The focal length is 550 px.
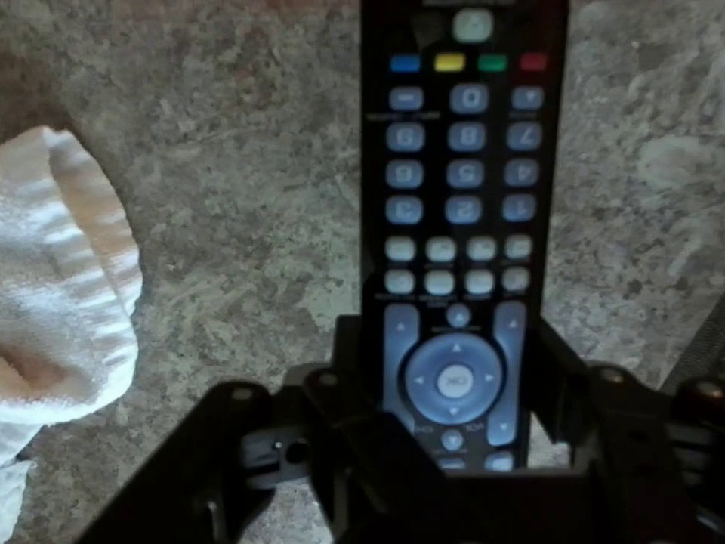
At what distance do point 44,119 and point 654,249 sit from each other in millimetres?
240

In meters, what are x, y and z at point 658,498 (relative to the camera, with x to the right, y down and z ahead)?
(0.043, 0.033, 0.081)

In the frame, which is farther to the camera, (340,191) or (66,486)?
(66,486)

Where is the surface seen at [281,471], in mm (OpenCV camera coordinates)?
(-17, 42, 116)

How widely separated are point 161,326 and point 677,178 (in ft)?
0.703

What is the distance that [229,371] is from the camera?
0.817ft

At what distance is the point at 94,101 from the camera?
205 millimetres

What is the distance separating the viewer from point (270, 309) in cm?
23.6

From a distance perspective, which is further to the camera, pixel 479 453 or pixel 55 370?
pixel 55 370

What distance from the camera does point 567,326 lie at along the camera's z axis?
23.4 cm

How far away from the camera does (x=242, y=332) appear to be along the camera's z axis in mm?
241

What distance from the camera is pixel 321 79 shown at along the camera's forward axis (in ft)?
0.653

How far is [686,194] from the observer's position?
0.688 feet

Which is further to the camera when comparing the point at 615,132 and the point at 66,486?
the point at 66,486

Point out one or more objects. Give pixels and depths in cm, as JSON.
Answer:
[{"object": "black remote", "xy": [463, 196], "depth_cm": 13.6}]

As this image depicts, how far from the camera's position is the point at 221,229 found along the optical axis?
0.730 feet

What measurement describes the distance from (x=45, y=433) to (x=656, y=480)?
27.4 cm

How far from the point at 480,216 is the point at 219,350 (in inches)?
5.90
